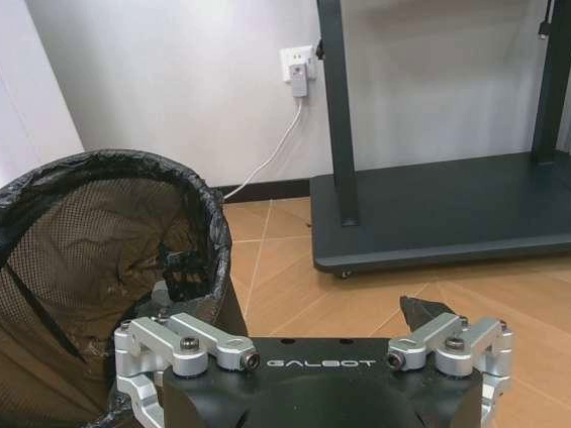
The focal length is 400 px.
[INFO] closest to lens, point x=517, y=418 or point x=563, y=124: Point x=517, y=418.
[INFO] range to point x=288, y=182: 121.0 centimetres.
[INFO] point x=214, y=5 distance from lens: 99.3 centimetres.
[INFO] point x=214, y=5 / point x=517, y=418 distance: 105.7 centimetres.
